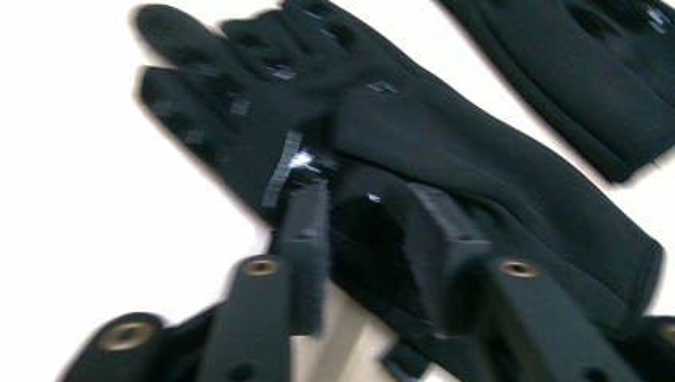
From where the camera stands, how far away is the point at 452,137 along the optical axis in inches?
5.53

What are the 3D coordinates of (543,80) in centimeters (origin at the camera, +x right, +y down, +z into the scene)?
(9.5, -5.1, 15.9)

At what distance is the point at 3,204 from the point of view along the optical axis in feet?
0.417

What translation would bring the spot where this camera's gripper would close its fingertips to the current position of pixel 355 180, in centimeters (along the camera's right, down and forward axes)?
(-0.3, -1.1, 0.6)

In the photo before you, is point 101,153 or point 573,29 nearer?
point 101,153

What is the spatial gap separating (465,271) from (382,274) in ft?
0.120

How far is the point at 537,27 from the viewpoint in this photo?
0.170m

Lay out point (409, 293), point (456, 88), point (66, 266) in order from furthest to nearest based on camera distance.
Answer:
point (456, 88) → point (66, 266) → point (409, 293)

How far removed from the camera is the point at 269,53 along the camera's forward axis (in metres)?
0.151

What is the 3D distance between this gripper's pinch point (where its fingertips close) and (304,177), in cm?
2.6

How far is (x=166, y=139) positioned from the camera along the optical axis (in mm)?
136

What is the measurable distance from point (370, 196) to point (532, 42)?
0.406ft

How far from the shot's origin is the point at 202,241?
0.131m

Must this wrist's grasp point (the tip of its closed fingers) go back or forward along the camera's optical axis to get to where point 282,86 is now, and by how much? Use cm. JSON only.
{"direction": "forward", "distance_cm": 2.5}

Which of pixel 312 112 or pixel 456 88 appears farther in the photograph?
pixel 456 88

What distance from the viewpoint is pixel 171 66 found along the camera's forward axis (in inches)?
5.55

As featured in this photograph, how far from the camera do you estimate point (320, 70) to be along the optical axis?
0.490 ft

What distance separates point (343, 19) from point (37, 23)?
141 mm

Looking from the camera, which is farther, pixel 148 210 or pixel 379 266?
pixel 148 210

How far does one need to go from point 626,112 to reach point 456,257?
13.3cm

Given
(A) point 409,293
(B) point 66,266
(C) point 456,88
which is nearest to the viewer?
(A) point 409,293

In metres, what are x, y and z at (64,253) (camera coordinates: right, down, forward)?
(-0.099, 0.023, 0.124)

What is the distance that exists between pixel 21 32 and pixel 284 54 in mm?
120

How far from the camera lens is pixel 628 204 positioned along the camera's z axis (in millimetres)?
140

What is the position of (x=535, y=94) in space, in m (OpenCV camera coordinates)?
(0.091, -0.044, 0.157)

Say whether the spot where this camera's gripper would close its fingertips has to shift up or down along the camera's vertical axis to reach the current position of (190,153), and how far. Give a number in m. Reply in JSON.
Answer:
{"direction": "up", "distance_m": 0.022}
